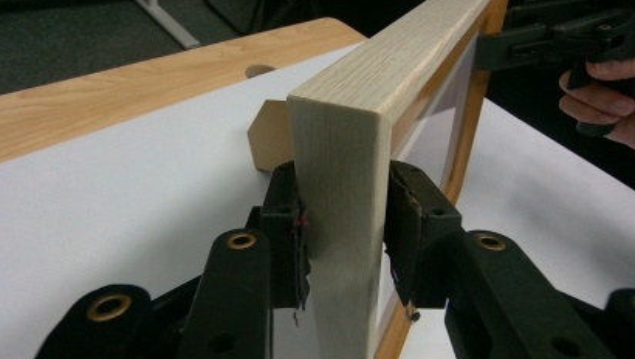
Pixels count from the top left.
Is the spot at pixel <488, 28> more than 0.51 meters from where the picture was taken? Answer in JSON.
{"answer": false}
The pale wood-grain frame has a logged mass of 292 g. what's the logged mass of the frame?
292 g
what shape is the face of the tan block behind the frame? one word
Hexagon
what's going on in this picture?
A black gripper has its jaws on either side of a pale wood-grain frame standing over a white surface, while a hand at the right holds a black tool by the frame's far end.
i need the depth for the point near <268, 136>
Use metres. A rough figure will do. Answer in JSON.
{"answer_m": 0.27}
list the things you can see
A pale wood-grain frame, black gripper jaws, a tan block, a white surface, a light wood table edge and part of a hand holding a black tool.
What's the range from the camera to the spot at pixel <606, 265> (metres)? A rough figure will do. Answer in JSON.
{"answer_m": 0.34}
which is deeper the spot at pixel <172, 20> or the spot at pixel <298, 186>
Answer in JSON.
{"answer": "spot at pixel <172, 20>"}
